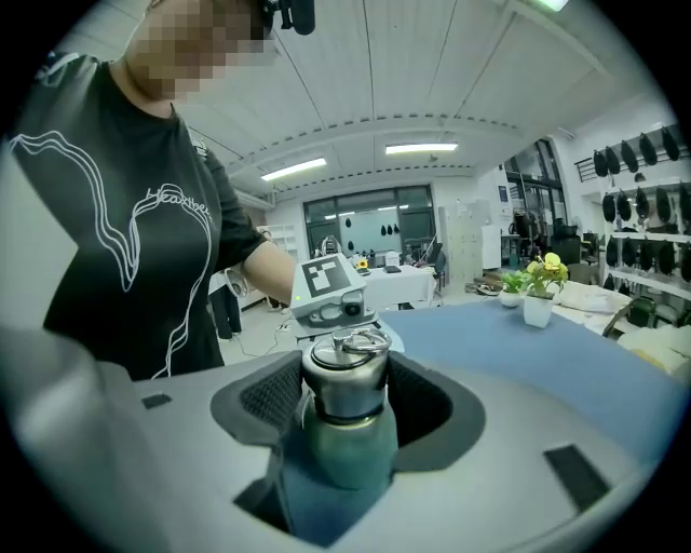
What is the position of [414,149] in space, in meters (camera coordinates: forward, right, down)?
(2.057, 1.082, -1.918)

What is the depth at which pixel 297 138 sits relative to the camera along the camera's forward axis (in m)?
2.013

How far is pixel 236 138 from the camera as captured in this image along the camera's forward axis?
66.27 inches

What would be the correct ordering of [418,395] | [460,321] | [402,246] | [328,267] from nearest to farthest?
1. [418,395]
2. [328,267]
3. [460,321]
4. [402,246]

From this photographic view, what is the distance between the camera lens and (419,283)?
1.204m

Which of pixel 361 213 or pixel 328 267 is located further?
pixel 361 213

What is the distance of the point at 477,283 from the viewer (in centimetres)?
273.3

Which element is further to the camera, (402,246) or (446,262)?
(402,246)

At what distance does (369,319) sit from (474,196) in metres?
4.899

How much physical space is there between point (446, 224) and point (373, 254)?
1.891 meters

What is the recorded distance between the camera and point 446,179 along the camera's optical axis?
3.332 metres

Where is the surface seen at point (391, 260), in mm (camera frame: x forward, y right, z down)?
(3752, 1111, -290)

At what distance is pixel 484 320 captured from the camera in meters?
0.318

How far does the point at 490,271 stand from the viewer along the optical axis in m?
3.064

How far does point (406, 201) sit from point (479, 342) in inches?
169.00

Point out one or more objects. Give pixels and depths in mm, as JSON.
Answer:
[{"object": "lid", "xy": [347, 378], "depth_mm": 81}]

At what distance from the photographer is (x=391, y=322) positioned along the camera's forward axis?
1.332 ft

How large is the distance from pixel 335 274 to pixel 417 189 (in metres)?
4.539
